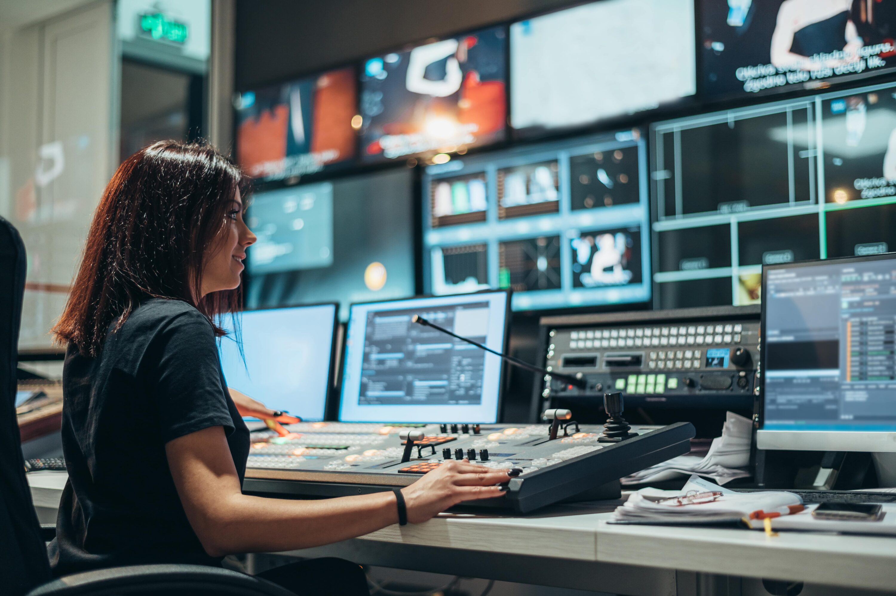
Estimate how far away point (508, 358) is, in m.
1.685
